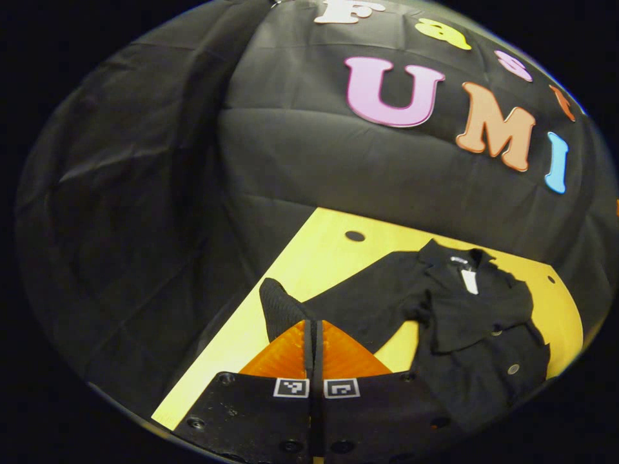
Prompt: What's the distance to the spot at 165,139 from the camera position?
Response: Looks like 37.6 centimeters.

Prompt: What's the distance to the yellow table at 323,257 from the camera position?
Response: Looks like 41.3 centimeters.

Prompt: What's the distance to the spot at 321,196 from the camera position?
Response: Looks like 68.7 centimeters.

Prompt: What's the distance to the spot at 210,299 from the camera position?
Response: Looks like 67.8 centimeters.

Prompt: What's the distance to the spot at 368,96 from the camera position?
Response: Looks like 50.4 centimeters.

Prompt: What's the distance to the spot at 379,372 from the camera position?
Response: Looks like 7.1 centimeters.

